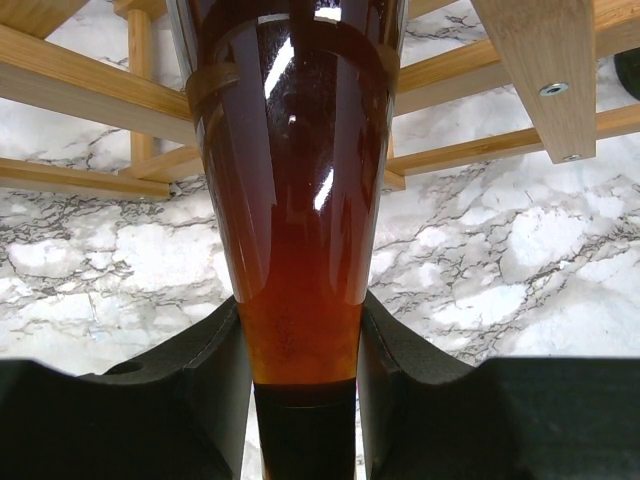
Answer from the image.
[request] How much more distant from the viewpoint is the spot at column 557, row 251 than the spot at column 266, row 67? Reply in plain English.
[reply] Around 21.4 centimeters deeper.
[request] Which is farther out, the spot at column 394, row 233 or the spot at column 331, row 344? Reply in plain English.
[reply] My answer is the spot at column 394, row 233.
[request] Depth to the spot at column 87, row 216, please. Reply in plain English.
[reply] Roughly 23.6 centimeters.
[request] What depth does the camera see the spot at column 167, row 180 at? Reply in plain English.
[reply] The spot at column 167, row 180 sits about 23.0 centimeters away.
